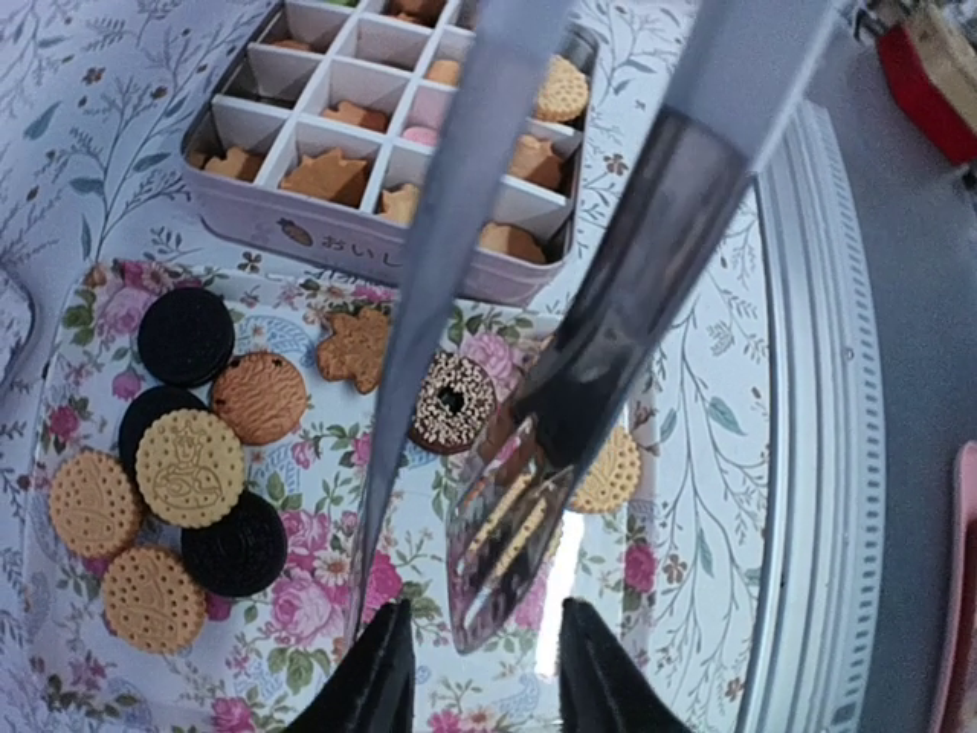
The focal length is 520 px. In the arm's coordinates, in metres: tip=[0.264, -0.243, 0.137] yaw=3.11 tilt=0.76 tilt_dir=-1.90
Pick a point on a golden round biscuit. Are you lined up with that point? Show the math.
Golden round biscuit: at (154, 602)
Spot straight below the gripper: (409, 556)
Error right in the image ~ -0.110 m
Error up in the image ~ -0.025 m
Image right, in the arm's axes = (cos(yaw), sin(yaw)) = (cos(3.11), sin(3.11)) = (-1.000, 0.032)
Image up, in the arm's axes = (-sin(yaw), cos(yaw)) = (-0.032, -1.000)
Move = error right * image right + error up * image up = -0.110 * (-1.000, 0.032) + (-0.025) * (-0.032, -1.000) = (0.111, 0.021) m
Goal = tip + move = (0.264, -0.243) + (0.111, 0.021) = (0.375, -0.222) m
Distance to move = sqrt(0.111**2 + 0.021**2) = 0.113 m
Lined up (within 0.02 m)? 0.113 >= 0.02, so no
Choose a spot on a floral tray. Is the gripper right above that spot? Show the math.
Floral tray: at (263, 657)
Spot straight below the gripper: (409, 556)
Error right in the image ~ -0.065 m
Error up in the image ~ -0.048 m
Image right, in the arm's axes = (cos(yaw), sin(yaw)) = (cos(3.11), sin(3.11)) = (-1.000, 0.032)
Image up, in the arm's axes = (-sin(yaw), cos(yaw)) = (-0.032, -1.000)
Move = error right * image right + error up * image up = -0.065 * (-1.000, 0.032) + (-0.048) * (-0.032, -1.000) = (0.067, 0.046) m
Goal = tip + move = (0.264, -0.243) + (0.067, 0.046) = (0.331, -0.197) m
Distance to move = sqrt(0.067**2 + 0.046**2) = 0.081 m
Lined up (within 0.02 m)? 0.081 >= 0.02, so no
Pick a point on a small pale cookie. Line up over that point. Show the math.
Small pale cookie: at (96, 507)
Spot straight below the gripper: (409, 556)
Error right in the image ~ -0.139 m
Error up in the image ~ 0.012 m
Image right, in the arm's axes = (cos(yaw), sin(yaw)) = (cos(3.11), sin(3.11)) = (-1.000, 0.032)
Image up, in the arm's axes = (-sin(yaw), cos(yaw)) = (-0.032, -1.000)
Move = error right * image right + error up * image up = -0.139 * (-1.000, 0.032) + 0.012 * (-0.032, -1.000) = (0.139, -0.016) m
Goal = tip + move = (0.264, -0.243) + (0.139, -0.016) = (0.403, -0.259) m
Distance to move = sqrt(0.139**2 + (-0.016)**2) = 0.140 m
Already lined up (within 0.02 m)? 0.140 >= 0.02, so no
